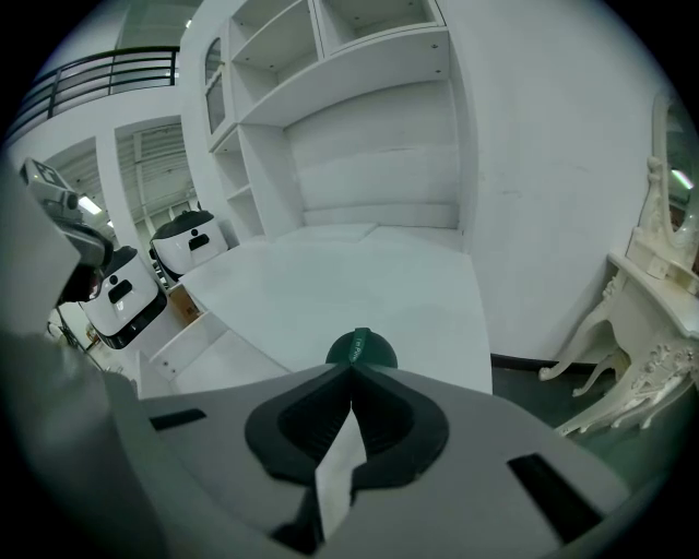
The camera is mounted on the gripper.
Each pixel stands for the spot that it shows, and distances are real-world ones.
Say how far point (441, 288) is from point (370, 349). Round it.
0.19 m.
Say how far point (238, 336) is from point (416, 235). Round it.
0.51 m.
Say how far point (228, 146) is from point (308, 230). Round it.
0.57 m.
